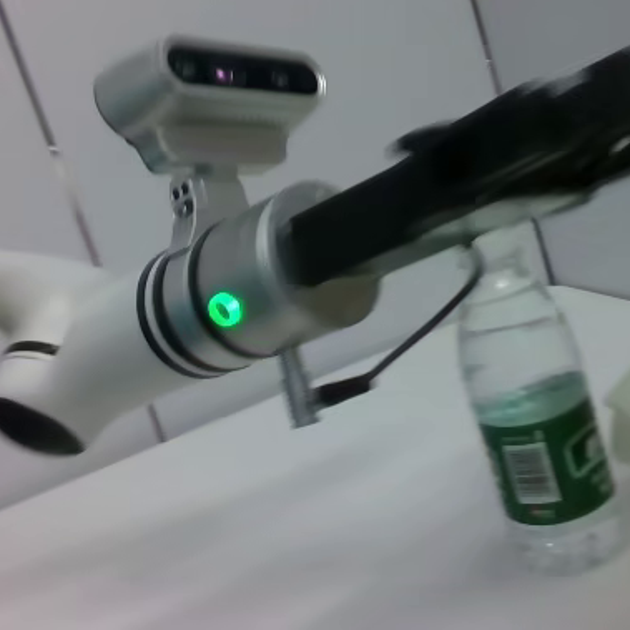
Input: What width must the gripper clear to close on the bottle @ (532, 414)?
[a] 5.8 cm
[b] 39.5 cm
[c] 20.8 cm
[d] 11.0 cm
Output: [a]
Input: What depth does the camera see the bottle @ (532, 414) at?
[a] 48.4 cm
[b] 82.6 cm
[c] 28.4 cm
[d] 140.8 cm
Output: [a]
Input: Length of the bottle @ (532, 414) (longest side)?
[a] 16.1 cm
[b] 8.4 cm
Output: [a]
